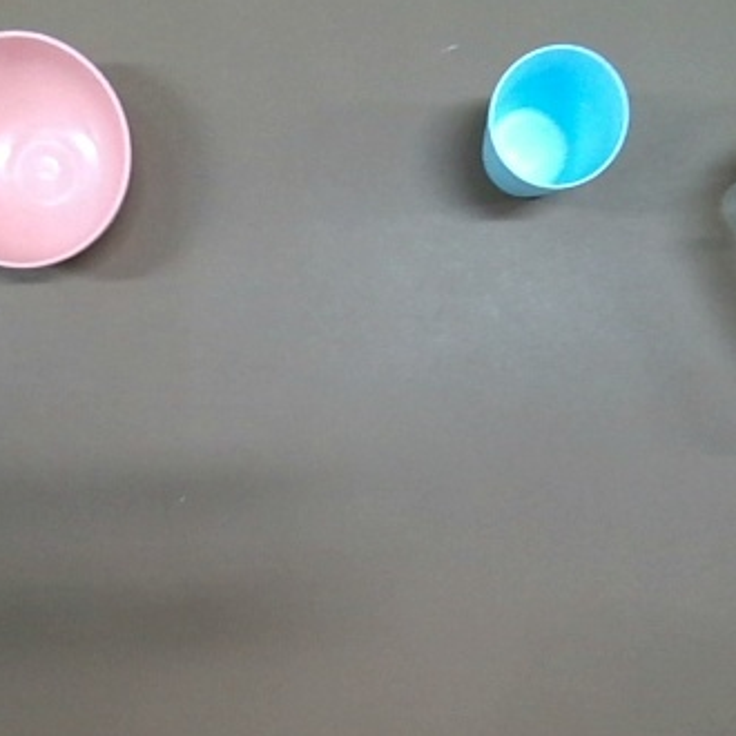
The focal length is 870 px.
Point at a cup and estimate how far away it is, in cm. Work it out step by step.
Location: (558, 117)
Edge pixels: (555, 45), (555, 190)
Size in the image = 190 - 45 = 145 px
Actual size: about 9.0 cm
Distance from the camera = focal length * actual size / size in the image = 870 * 9.0 / 145 = 54.0 cm
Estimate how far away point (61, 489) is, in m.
0.595
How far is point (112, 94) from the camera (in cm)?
51.8
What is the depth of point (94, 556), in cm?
60.2
